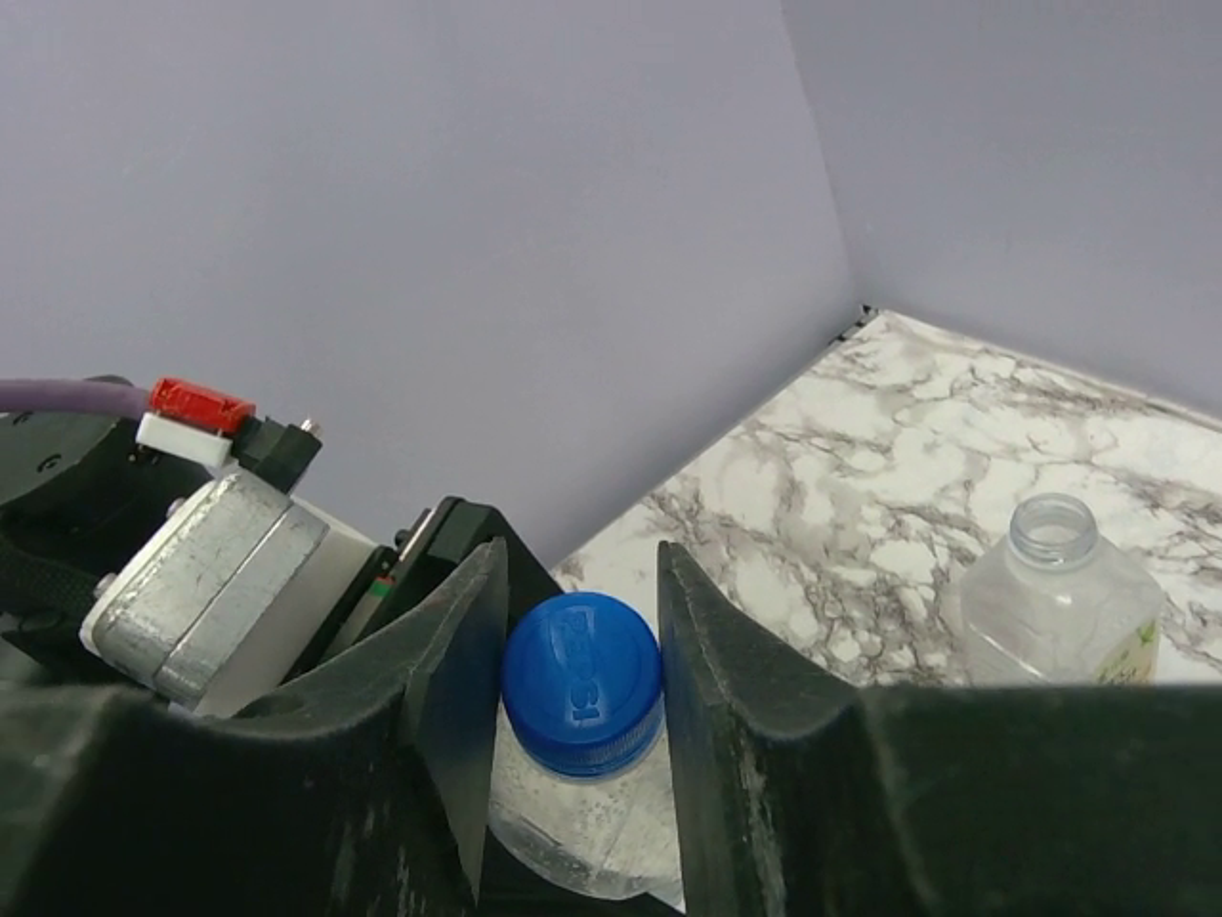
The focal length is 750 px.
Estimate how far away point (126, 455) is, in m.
0.20
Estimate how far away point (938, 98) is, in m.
0.65
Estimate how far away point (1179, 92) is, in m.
0.49
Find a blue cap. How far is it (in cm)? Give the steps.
Position in the image: (583, 660)
Opposite edges: (582, 593), (582, 776)
Size in pixels = 776 - 593 = 183 px
True size ~ 3.2 cm
Distance from the camera = focal length * true size / size in pixels = 750 * 3.2 / 183 = 13.1 cm
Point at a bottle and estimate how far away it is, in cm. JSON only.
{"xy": [1062, 610], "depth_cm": 36.5}
